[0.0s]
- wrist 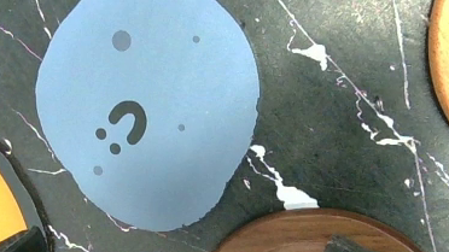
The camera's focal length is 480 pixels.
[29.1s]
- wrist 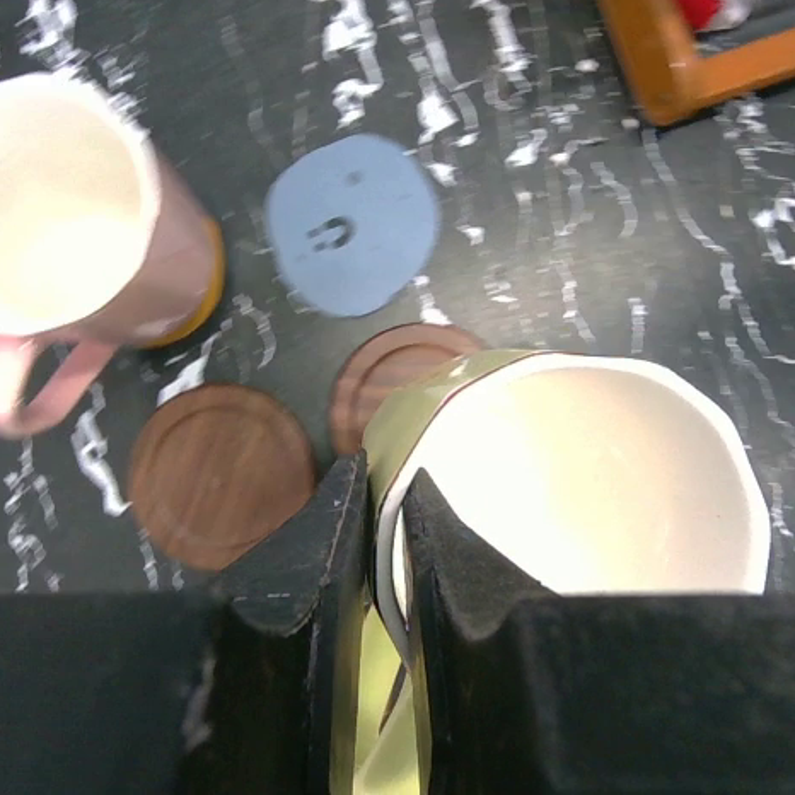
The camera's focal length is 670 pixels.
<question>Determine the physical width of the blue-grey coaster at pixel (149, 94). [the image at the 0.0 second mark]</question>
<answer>8.0 cm or so.</answer>
